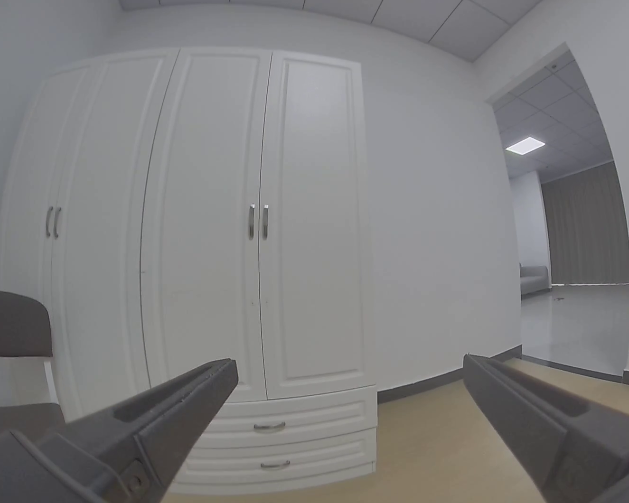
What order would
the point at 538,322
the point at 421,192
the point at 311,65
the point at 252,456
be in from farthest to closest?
the point at 538,322
the point at 421,192
the point at 311,65
the point at 252,456

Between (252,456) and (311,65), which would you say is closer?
(252,456)

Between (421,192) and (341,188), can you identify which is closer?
(341,188)

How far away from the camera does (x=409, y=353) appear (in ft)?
4.819

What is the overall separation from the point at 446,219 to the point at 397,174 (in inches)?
19.36

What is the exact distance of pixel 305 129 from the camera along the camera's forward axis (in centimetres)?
86.1

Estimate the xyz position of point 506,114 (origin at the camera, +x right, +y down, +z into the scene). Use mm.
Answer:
(2758, -2002, 2607)

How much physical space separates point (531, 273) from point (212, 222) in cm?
640.1

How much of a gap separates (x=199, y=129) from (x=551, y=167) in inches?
276.81

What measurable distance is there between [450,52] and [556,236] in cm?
605.4

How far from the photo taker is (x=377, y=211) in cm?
147.4

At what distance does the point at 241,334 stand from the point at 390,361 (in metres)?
1.065

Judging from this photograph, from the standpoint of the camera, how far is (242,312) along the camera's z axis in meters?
0.788

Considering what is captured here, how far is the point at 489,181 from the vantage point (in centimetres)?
170.3

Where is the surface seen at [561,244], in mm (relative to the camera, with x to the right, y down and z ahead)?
(6417, -111, 4542)

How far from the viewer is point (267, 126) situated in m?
0.837

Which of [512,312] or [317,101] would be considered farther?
[512,312]

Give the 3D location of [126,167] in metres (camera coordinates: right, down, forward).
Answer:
(-0.674, -0.283, 0.737)

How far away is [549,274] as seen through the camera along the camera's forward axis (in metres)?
4.182

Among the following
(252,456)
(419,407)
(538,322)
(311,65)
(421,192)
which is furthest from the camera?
(538,322)

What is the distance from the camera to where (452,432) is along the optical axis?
0.988 m

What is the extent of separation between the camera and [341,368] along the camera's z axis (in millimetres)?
831

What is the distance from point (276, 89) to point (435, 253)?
135.7 centimetres
